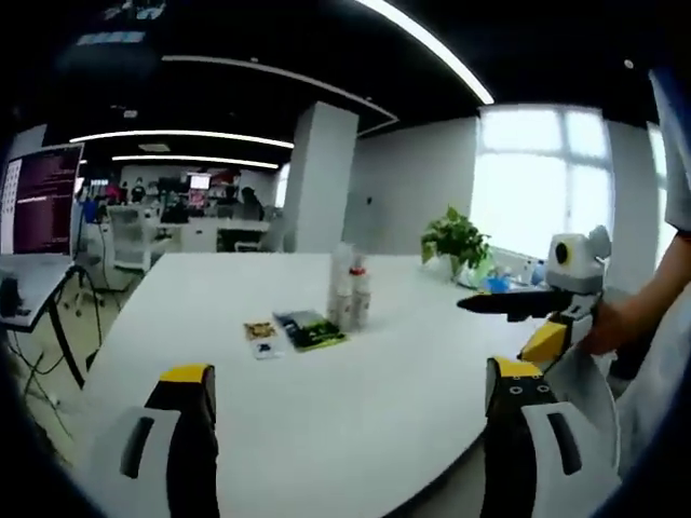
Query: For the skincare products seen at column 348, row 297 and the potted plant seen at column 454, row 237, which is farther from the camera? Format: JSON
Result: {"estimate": "potted plant"}
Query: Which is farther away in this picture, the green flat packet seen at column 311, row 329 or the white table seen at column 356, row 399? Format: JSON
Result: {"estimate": "green flat packet"}
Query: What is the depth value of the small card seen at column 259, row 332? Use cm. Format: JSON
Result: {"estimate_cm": 42}
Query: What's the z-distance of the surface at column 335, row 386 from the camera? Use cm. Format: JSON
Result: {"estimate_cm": 31}
